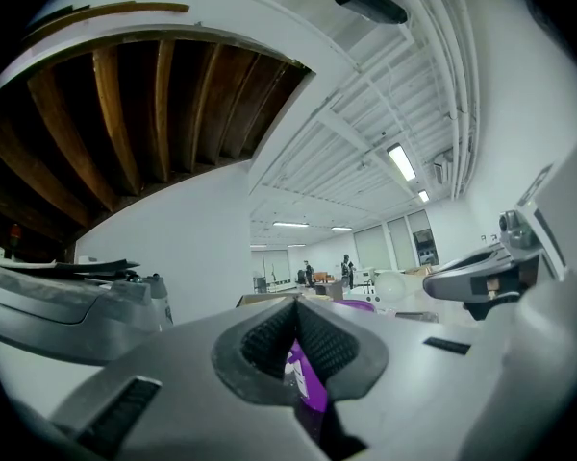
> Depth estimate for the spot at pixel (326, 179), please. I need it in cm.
Approximately 261.0 cm.
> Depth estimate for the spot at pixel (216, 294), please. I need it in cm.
Approximately 133.1 cm.
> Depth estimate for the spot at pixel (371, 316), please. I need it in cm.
Approximately 6.7 cm.
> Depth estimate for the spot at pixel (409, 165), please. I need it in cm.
Approximately 166.9 cm.
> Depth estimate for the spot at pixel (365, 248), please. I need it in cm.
Approximately 497.3 cm.
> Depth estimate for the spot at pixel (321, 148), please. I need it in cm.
Approximately 184.4 cm.
